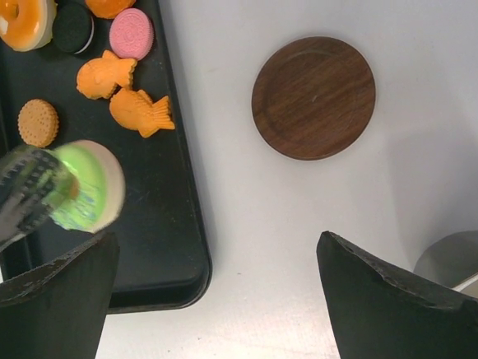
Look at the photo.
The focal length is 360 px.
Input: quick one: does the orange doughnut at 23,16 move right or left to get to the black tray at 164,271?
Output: right
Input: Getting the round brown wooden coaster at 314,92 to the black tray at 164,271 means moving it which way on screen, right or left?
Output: left
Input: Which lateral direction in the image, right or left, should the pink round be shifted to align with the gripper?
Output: right
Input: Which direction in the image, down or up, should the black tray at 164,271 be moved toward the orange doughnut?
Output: up
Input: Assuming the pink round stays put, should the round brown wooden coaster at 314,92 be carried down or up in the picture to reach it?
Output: up
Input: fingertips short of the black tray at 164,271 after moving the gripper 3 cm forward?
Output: yes
